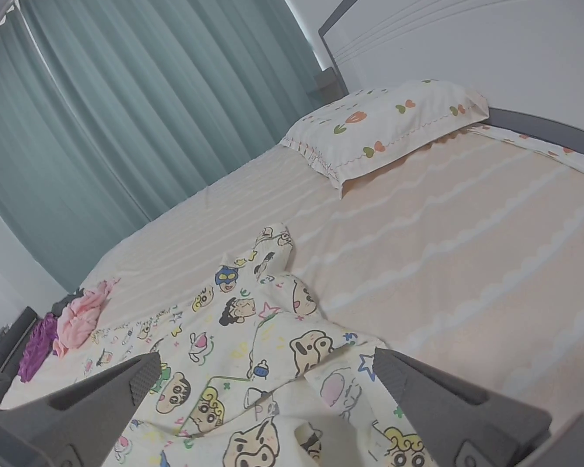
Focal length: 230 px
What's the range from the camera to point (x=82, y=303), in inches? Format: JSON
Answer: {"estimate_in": 19.4}
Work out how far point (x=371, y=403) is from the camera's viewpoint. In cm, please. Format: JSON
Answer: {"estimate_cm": 13.4}
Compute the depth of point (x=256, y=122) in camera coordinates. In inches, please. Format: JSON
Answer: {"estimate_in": 55.8}
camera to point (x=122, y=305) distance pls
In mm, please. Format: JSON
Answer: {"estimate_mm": 490}
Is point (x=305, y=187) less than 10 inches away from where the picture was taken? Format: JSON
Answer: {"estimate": false}
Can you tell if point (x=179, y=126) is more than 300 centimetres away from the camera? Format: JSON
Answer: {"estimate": false}
